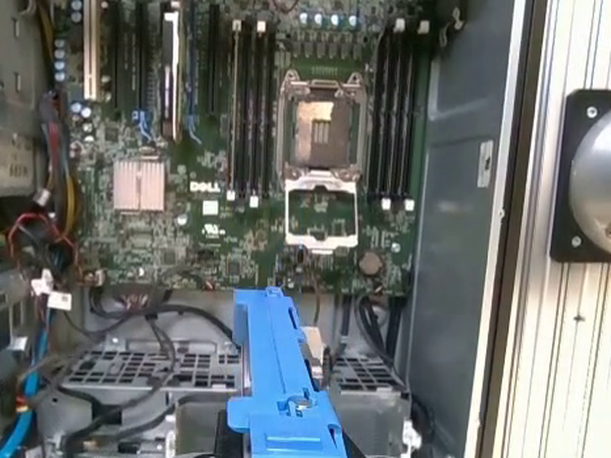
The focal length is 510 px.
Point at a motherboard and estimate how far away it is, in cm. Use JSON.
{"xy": [243, 91], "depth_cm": 44.0}
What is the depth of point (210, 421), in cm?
39.2
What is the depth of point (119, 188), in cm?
44.8
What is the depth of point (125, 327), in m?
0.49
